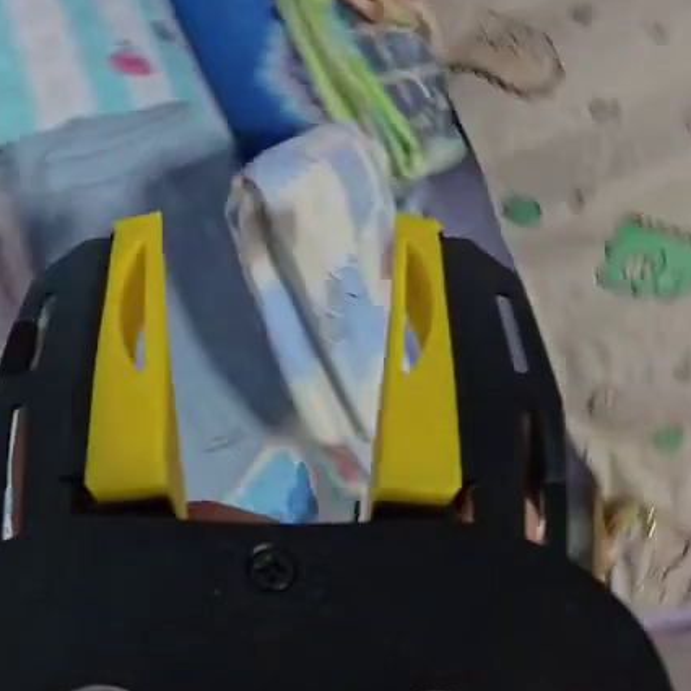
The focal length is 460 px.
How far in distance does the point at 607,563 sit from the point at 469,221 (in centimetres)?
117.8

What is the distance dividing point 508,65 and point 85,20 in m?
1.053

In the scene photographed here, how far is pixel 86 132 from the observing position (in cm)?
42.0

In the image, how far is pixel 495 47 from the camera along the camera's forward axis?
103.2 centimetres

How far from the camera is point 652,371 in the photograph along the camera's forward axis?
1.241 metres

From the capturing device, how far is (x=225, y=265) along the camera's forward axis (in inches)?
23.23

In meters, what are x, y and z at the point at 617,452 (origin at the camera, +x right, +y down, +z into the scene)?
(0.885, 0.394, 1.391)

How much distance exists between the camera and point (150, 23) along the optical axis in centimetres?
55.9

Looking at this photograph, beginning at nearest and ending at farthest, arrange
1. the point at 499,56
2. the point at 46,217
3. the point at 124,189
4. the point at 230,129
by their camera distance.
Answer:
the point at 46,217 → the point at 124,189 → the point at 230,129 → the point at 499,56

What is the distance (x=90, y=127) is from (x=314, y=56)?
0.431 meters

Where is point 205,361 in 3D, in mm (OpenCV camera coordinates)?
(-164, 23, 534)

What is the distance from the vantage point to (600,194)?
107.4 centimetres

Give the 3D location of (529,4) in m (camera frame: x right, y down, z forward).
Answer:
(0.538, -0.870, 0.951)

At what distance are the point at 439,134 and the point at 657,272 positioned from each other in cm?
72.4

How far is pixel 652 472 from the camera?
1364mm

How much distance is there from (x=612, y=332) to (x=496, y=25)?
0.925 metres

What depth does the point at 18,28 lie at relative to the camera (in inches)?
14.56

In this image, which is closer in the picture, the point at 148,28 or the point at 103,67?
the point at 103,67

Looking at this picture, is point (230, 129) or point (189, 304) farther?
point (230, 129)

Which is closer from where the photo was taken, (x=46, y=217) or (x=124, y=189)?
(x=46, y=217)

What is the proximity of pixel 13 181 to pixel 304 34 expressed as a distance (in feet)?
1.844

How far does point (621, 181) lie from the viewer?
1.043 meters

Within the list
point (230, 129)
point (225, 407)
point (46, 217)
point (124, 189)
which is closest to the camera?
point (46, 217)
